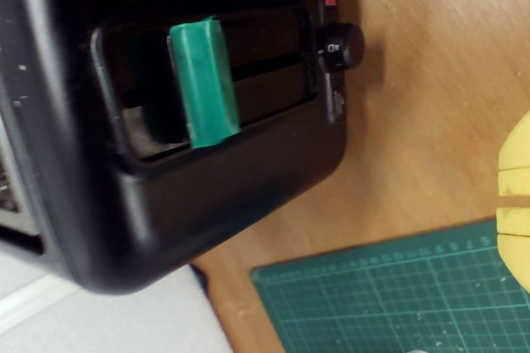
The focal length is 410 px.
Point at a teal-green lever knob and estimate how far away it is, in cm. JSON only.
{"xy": [202, 83], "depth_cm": 21.1}
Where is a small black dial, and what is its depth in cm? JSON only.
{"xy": [339, 47], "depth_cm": 32.4}
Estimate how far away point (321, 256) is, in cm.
51.5
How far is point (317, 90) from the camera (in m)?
0.335
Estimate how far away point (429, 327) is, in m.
0.449
